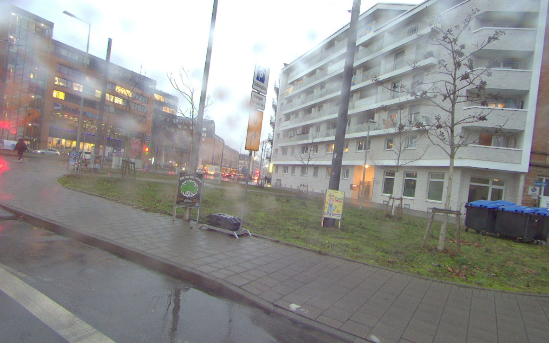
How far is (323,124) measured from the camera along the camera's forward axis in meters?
43.4

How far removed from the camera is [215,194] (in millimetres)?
17297

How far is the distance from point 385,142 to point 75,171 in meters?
26.9

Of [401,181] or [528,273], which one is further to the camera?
[401,181]

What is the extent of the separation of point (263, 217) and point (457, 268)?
5.96 m

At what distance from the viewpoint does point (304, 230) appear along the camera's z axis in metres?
9.27

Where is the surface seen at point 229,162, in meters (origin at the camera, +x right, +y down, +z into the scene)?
(-1.01, -0.19, 7.11)

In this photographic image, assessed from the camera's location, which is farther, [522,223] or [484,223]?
[484,223]

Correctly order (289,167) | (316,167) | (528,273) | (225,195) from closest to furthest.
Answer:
(528,273) < (225,195) < (316,167) < (289,167)

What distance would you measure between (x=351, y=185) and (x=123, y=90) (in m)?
26.6

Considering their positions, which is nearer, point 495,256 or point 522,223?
point 495,256

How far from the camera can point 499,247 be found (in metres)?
10.4

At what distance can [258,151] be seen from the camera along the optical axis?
7312mm

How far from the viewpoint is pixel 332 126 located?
42.5 meters

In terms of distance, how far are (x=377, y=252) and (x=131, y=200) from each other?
8024 mm

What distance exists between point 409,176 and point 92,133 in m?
26.6

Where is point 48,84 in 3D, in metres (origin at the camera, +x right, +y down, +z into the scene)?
(-54.64, -20.20, 78.25)

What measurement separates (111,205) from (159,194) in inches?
182

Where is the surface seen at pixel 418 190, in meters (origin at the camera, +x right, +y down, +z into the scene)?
(12.83, 1.66, 27.40)

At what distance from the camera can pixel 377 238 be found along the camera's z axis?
9096mm

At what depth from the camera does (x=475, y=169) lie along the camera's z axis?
78.5ft

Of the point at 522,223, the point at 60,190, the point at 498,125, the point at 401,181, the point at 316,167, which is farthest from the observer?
the point at 316,167

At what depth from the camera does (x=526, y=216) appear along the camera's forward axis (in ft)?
39.4
